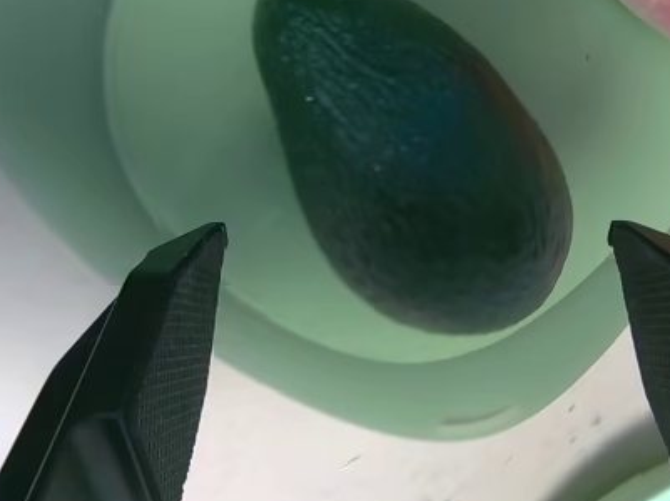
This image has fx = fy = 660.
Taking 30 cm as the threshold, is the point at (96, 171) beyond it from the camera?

no

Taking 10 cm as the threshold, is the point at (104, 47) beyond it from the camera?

yes

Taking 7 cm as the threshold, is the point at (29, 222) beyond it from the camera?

yes

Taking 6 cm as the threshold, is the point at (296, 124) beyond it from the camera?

yes

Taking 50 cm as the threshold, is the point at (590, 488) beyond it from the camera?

no

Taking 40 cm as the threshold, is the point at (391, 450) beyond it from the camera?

no

